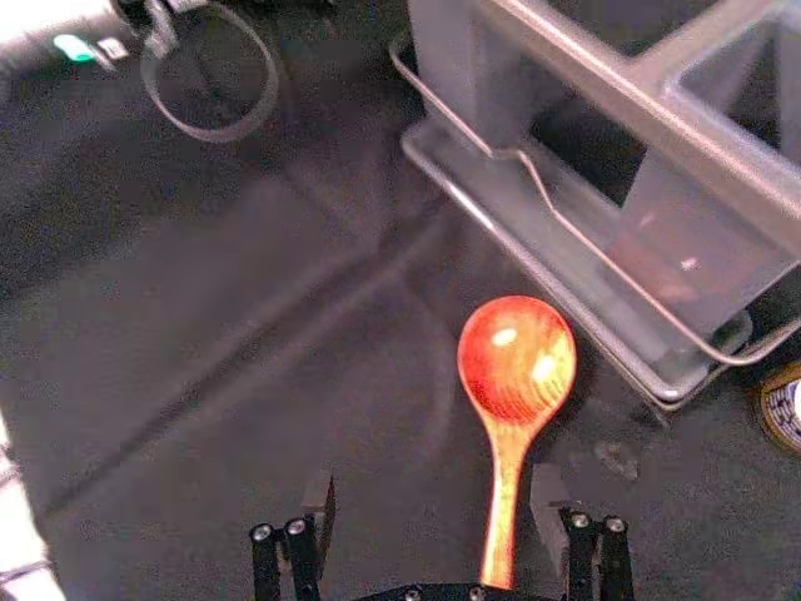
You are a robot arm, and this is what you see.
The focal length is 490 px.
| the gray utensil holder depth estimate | 16.7cm |
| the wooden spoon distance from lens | 27.0cm |
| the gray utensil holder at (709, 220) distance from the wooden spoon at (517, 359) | 12.6cm |
